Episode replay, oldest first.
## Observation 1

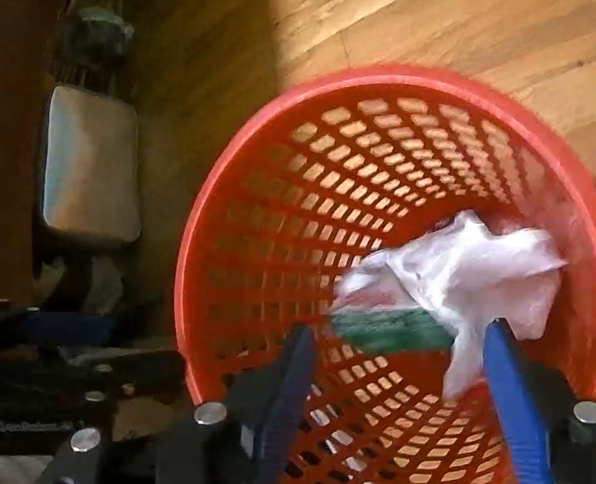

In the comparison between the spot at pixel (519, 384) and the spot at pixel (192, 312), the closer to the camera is the spot at pixel (519, 384).
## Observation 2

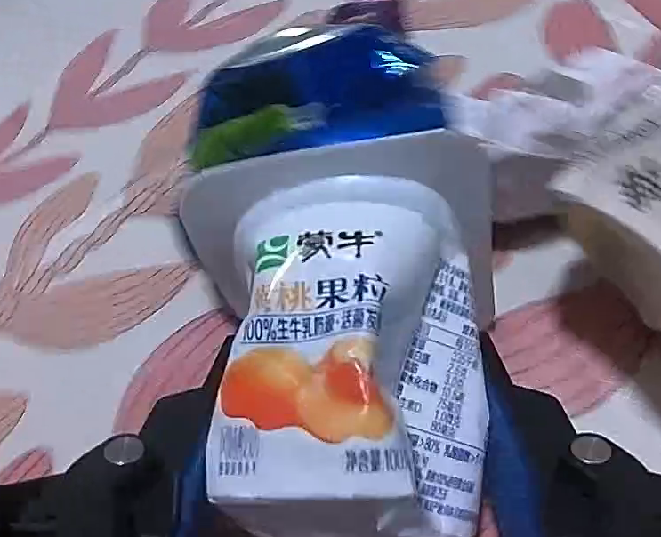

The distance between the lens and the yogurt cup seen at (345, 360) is 9cm.
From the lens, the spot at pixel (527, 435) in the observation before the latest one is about 7cm away.
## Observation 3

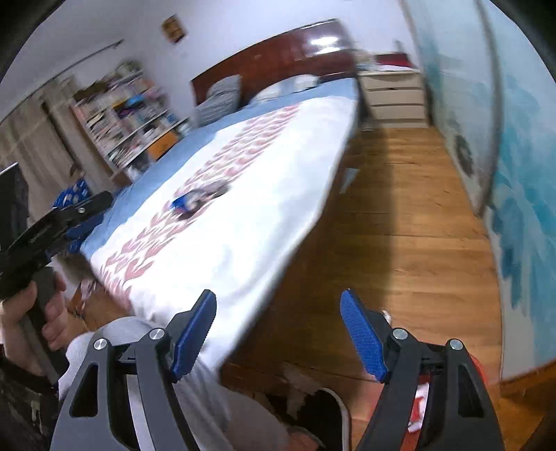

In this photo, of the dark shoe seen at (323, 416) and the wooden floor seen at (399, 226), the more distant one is the wooden floor.
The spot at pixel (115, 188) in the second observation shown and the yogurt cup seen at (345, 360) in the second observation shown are 19cm apart.
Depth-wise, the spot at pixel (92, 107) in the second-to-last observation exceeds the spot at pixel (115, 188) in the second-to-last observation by 5cm.
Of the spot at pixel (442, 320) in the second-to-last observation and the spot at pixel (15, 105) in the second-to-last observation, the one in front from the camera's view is the spot at pixel (442, 320) in the second-to-last observation.
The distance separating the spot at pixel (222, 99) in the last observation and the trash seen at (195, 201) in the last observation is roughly 170cm.
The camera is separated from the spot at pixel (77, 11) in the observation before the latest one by 37cm.
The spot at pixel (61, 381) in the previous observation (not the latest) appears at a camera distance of 17cm.
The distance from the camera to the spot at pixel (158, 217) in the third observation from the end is 76cm.
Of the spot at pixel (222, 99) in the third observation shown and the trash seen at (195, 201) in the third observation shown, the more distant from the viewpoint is the spot at pixel (222, 99) in the third observation shown.
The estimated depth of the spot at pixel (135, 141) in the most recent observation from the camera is 200cm.
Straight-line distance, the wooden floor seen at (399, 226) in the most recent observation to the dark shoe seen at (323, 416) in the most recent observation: 80cm.
